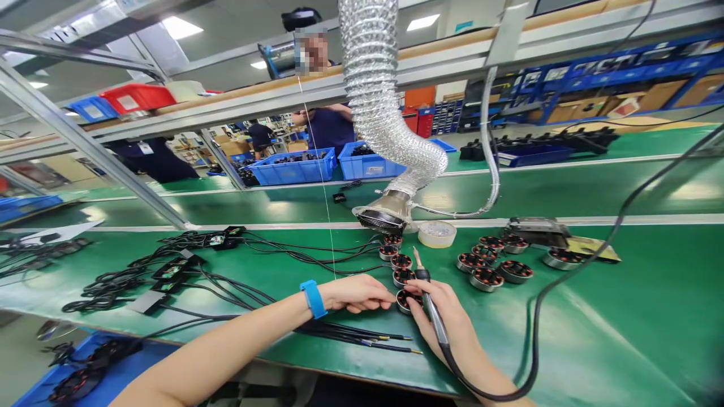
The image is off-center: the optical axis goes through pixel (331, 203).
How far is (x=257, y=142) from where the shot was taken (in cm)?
373.0

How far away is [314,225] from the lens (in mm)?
603

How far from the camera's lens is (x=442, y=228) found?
488mm

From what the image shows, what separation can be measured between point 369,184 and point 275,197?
639mm

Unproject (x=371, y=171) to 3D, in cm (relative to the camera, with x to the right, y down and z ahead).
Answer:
(20.1, -21.5, 90.0)

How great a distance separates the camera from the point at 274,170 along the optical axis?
1053mm

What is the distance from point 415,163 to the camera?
407 mm

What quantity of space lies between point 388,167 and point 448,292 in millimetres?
747

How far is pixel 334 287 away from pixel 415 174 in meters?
0.408

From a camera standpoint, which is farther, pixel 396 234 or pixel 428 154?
pixel 396 234

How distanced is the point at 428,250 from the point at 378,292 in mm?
249

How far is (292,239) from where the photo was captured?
579mm

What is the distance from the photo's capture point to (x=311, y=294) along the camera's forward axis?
292mm

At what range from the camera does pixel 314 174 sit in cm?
98.2

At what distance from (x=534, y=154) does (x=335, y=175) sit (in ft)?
3.125

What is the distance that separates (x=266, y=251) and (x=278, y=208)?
754 mm

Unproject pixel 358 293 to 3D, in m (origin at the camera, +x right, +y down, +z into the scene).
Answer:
(0.044, 0.202, 0.298)

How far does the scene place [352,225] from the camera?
0.566 metres

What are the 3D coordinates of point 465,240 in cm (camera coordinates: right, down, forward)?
(37.1, 14.0, 49.4)
